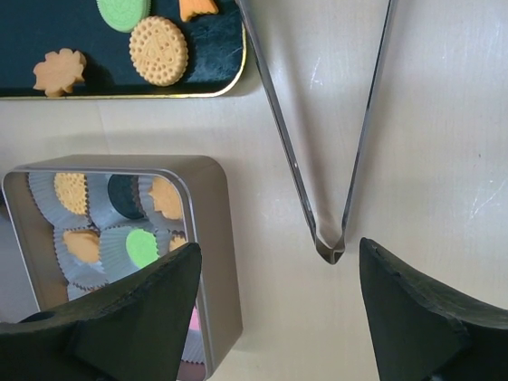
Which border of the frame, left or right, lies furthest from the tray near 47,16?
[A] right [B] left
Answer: [A] right
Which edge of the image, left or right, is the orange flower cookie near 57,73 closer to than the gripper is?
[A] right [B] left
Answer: [B] left
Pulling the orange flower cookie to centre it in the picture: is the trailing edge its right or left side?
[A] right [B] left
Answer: [B] left
